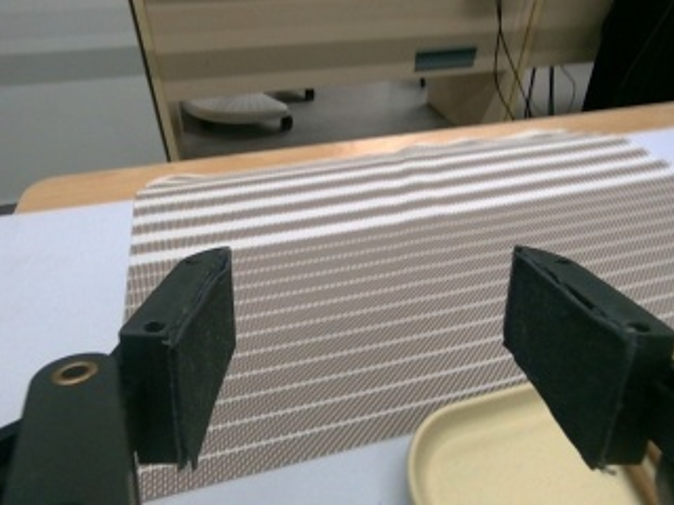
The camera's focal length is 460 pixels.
**Question:** If I drew a straight line from pixel 464,421 to pixel 64,26, how long would it be?
1: 130.3 cm
2: 197.9 cm
3: 56.5 cm
4: 85.8 cm
**Answer:** 1

**Question:** Estimate the distance from the camera to pixel 20,41.
1: 52.4 cm
2: 107.8 cm
3: 221.9 cm
**Answer:** 2

**Question:** Between pixel 64,26 and pixel 268,369, which is nearer the lens?
1: pixel 268,369
2: pixel 64,26
**Answer:** 1

